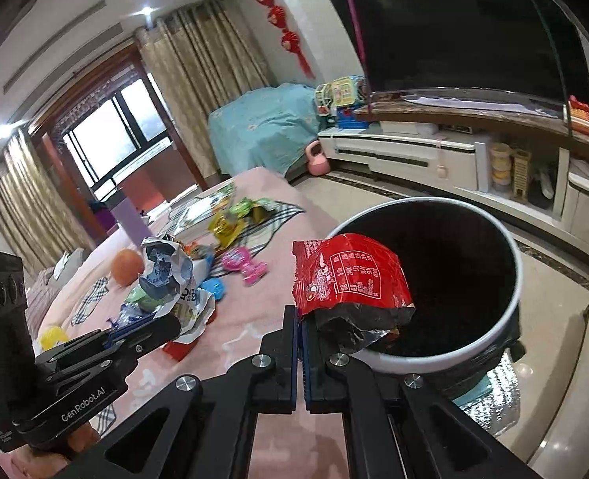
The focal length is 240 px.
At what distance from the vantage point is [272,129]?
148.5cm

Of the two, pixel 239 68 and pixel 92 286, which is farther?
pixel 239 68

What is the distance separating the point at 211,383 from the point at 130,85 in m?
3.441

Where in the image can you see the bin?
(515,294)

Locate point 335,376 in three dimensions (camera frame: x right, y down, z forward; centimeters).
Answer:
(1.4, 4.5, 7.2)

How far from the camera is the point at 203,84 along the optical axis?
1817 mm

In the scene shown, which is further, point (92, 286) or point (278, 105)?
point (278, 105)

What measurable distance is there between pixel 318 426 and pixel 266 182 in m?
0.511

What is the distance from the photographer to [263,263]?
0.962 ft

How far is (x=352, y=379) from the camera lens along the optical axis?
0.220 feet

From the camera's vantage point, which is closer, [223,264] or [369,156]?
[223,264]

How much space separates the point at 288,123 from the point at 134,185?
2314 millimetres

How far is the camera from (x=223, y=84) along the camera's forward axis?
190.0 centimetres

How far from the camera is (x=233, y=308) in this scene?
252 mm

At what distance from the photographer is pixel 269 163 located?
1.532 metres

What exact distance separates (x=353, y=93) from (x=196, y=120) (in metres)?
1.451

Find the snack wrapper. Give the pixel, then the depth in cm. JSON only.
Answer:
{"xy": [349, 282], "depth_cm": 10.5}

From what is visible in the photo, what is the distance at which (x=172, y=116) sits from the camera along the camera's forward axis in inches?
70.74

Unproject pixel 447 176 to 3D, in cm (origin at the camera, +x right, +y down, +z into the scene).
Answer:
(60.1, -25.4, 80.7)
